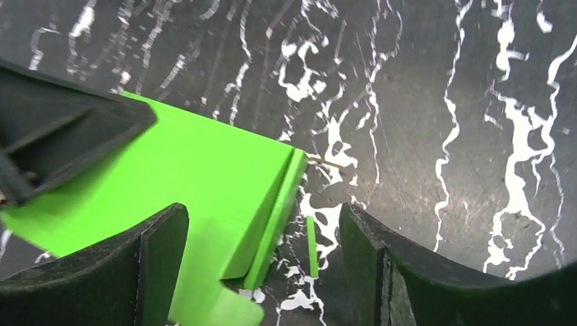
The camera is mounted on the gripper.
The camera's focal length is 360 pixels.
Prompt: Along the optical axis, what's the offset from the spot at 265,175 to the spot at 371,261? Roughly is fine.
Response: Depth difference is -9 centimeters.

